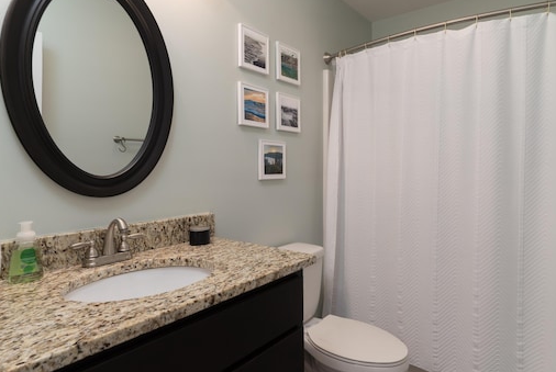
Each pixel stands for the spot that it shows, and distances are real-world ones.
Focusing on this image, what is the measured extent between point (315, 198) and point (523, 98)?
1.22m

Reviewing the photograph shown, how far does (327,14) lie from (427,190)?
133cm

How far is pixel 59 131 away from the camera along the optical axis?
1023 millimetres

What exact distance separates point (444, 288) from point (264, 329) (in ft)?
4.04

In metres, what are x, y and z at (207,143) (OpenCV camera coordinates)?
(-0.31, -0.19, 1.43)

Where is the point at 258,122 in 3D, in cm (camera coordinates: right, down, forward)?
(-10, -33, 164)

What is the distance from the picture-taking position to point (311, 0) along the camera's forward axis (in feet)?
6.47

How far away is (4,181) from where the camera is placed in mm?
920

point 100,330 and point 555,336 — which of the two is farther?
point 555,336

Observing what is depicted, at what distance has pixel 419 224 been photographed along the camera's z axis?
1.80 m

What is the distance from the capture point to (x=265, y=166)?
170 cm

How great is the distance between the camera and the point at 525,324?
5.01ft

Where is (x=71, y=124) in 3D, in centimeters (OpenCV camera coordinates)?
(-66, -20, 105)

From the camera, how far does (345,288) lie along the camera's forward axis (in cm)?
212

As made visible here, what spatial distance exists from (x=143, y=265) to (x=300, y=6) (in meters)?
1.67

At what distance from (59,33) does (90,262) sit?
719 millimetres

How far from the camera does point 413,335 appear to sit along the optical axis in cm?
185

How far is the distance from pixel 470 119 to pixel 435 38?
482 mm

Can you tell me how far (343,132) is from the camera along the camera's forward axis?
6.81ft

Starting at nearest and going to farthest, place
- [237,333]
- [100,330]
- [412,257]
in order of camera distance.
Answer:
1. [100,330]
2. [237,333]
3. [412,257]

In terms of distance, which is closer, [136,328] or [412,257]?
[136,328]

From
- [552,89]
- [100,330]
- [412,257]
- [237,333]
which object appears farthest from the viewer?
[412,257]

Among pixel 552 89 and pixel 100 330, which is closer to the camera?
pixel 100 330
